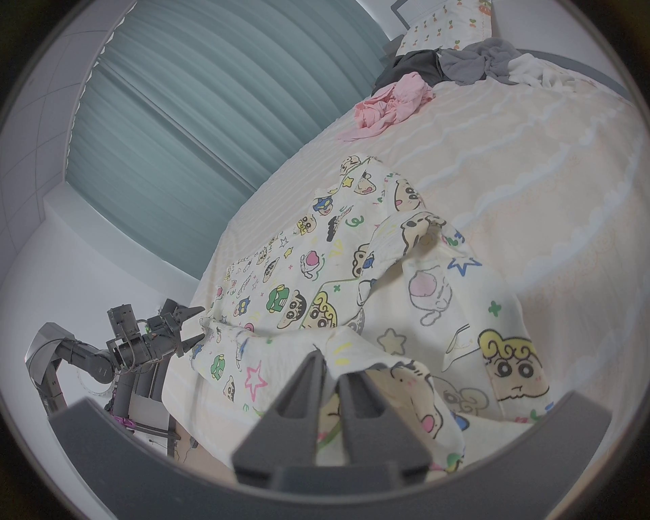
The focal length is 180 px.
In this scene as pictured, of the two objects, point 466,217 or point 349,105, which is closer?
point 466,217

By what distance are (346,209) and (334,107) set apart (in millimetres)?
1379

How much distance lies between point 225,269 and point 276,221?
307mm

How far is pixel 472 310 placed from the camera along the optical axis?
0.084m

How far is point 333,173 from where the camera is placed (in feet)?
1.269

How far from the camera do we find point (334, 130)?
2.371 feet

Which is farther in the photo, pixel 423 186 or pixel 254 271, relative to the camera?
pixel 254 271

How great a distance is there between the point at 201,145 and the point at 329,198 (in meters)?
1.535

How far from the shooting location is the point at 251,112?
3.346ft

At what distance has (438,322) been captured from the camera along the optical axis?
97 millimetres

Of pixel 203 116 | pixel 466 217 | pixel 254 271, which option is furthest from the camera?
pixel 203 116

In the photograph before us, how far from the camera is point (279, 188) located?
0.736 meters

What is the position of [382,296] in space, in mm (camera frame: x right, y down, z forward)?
(49, 31, 145)

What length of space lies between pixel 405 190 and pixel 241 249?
0.555 metres

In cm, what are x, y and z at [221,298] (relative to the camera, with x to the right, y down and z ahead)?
(-27.8, 10.2, 42.4)

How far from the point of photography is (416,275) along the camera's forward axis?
123mm

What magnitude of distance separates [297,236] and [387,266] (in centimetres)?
21.7

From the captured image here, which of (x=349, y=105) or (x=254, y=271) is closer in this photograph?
(x=254, y=271)

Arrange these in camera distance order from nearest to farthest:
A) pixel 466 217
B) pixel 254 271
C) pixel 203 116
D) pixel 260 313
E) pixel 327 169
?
1. pixel 466 217
2. pixel 260 313
3. pixel 254 271
4. pixel 327 169
5. pixel 203 116

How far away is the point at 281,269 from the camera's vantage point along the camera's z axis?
0.968 ft

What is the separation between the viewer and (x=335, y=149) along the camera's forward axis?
1.693 ft

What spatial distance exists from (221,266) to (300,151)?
0.837 metres

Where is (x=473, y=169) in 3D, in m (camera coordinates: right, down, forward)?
(0.167, -0.101, 0.145)
